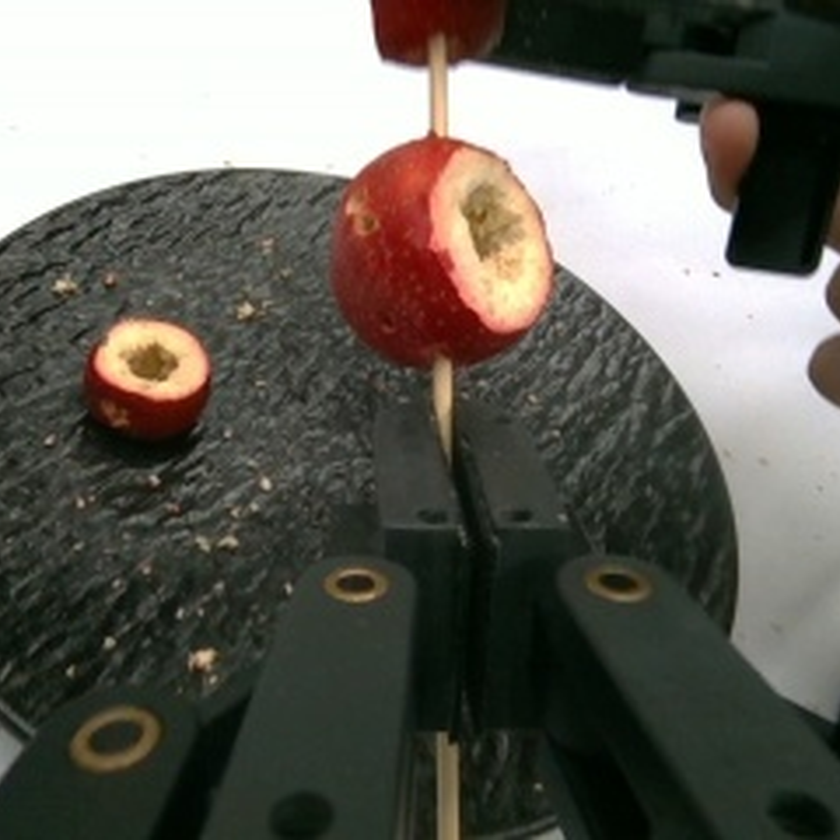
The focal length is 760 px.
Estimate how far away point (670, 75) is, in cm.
14.0
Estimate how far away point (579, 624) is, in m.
0.066
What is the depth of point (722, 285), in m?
0.321
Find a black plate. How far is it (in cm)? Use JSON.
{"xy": [103, 554], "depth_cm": 16.1}
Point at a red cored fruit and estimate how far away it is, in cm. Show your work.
Location: (442, 264)
Edge pixels: (441, 138), (441, 355)
Apparent size = 355 - 138 = 217 px
True size ~ 2.3 cm
Distance = focal length * true size / apparent size = 760 * 2.3 / 217 = 8.1 cm
